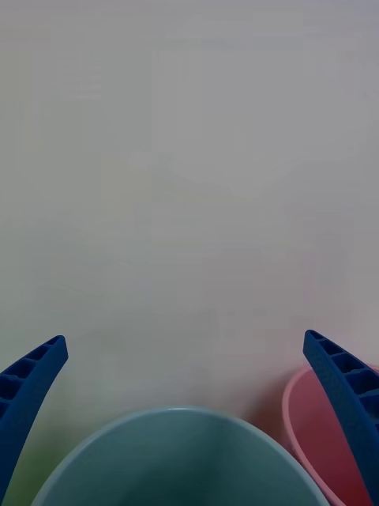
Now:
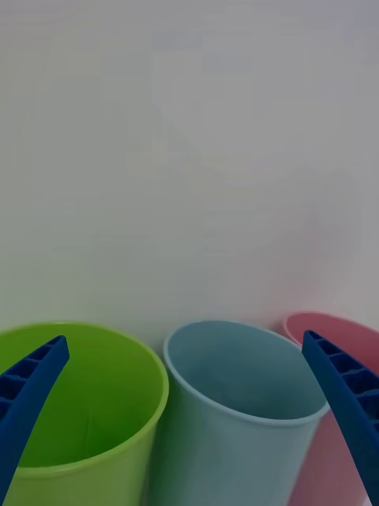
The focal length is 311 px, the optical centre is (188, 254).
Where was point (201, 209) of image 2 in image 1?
[108, 228]
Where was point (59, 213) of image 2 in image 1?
out of view
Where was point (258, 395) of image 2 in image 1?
out of view
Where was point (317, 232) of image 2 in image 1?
[342, 240]
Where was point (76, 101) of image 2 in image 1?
out of view
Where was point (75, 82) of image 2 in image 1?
out of view
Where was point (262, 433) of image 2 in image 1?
out of view
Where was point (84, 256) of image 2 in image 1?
out of view
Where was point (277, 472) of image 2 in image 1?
out of view
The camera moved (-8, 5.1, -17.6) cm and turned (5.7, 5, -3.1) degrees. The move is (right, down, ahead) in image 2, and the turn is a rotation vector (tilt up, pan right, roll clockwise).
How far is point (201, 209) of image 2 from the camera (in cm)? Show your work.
Match in image 1: (108, 228)
Lens distortion: small
Without the rotation = (108, 228) rotated by (-5.7, -5, 3.1) degrees = (79, 254)
Parallax in x = 79 - 201 = -122 px
Pixels from centre = 79 - 188 = -109 px
Depth = (focal length * move right - pixels from centre * move ahead) / parallax = (311 * (-8) - (-109) * (-17.6)) / (-122) = (-2488 - 1918.4) / (-122) = -4406.4 / (-122) = 36.1 cm
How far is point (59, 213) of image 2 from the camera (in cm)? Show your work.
Match in image 1: out of view, so can't triangulate
Depth by eye ~ 30.3 cm
